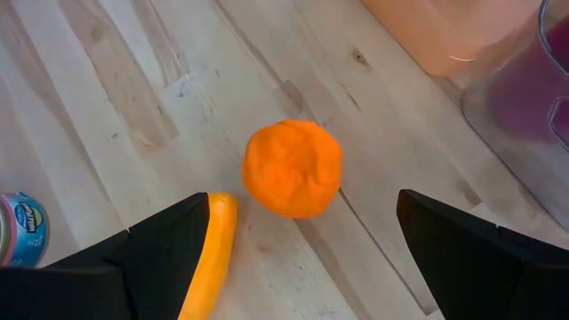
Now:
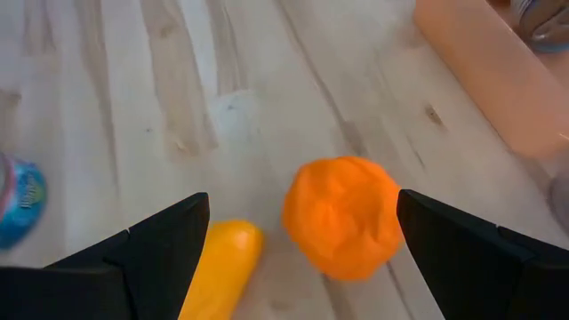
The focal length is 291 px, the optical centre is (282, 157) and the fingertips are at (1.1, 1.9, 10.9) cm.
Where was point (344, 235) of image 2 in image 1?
[293, 185]
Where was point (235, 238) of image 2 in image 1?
[214, 208]
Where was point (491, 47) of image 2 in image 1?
out of view
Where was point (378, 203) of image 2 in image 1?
[315, 154]
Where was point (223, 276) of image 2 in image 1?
[212, 239]
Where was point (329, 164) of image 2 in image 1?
[270, 131]
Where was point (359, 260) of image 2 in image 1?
[310, 201]
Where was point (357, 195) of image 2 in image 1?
[297, 151]
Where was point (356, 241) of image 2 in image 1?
[304, 187]
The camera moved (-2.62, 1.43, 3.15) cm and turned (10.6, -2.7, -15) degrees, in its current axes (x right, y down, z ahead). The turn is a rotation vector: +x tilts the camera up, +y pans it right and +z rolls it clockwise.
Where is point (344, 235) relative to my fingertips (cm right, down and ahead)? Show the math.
Match in image 1: (293, 185)
Lens distortion: small
Corrected for the turn = (293, 185) rotated by (-10.6, 2.7, 15) degrees = (292, 244)
Shift in x = 292 - 344 = -52 px
Pixels from centre = 292 - 282 = 10 px
Depth = (focal length × move right - pixels from centre × move ahead) / shift = (291 × (-2.62) - 10 × 3.15) / (-52) = (-762.42 - 31.5) / (-52) = -793.92 / (-52) = 15.3 cm
Right of the camera = (x - centre x) × depth / focal length = (344 - 282) × 15.3 / 291 = 3.3 cm
Down from the camera = (y - centre y) × depth / focal length = (235 - 157) × 15.3 / 291 = 4.1 cm
From the fingertips = (right, down, depth) - fingertips = (3.3, 4.1, 15.3) - (1.1, 1.9, 10.9) = (2.2, 2.2, 4.4) cm
Would closing now pinch that exact spot? no
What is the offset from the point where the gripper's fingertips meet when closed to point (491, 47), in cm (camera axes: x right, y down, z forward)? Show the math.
Match in image 1: out of view, so can't triangulate
Depth by eye ≈ 19.1 cm
Right of the camera ≈ 13.9 cm
Down from the camera ≈ -7.3 cm
From the fingertips = (right, down, depth) - fingertips = (13.9, -7.3, 19.1) - (1.1, 1.9, 10.9) = (12.8, -9.2, 8.2) cm
Would closing now pinch that exact spot? no
